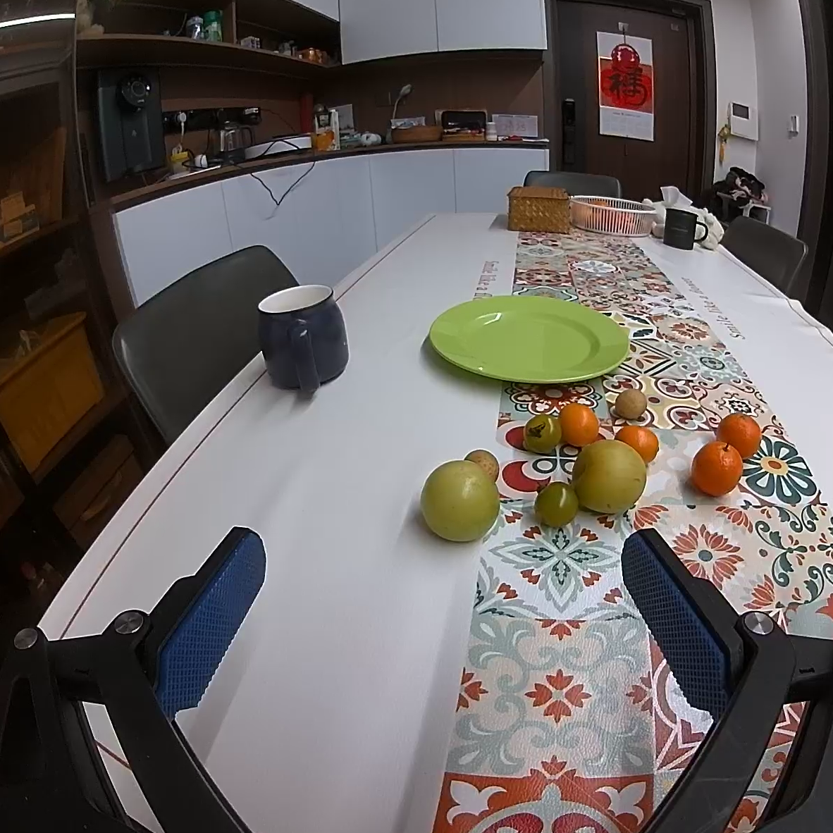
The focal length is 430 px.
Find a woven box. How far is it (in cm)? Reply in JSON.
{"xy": [532, 207], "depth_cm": 98.7}
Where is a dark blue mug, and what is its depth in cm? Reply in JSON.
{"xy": [305, 351], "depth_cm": 37.5}
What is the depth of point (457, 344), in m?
0.468
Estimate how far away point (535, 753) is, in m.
0.152
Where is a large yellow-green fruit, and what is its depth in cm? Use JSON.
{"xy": [610, 475], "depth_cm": 25.1}
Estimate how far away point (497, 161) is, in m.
1.849
